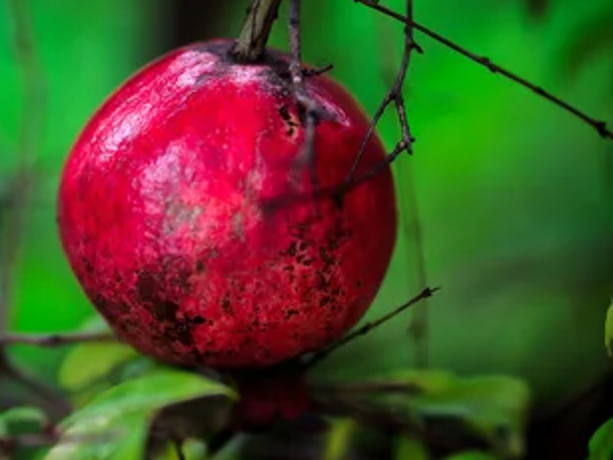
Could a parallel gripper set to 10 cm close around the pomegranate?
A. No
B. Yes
B. Yes
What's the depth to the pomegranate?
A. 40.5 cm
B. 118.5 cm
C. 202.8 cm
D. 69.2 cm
A. 40.5 cm
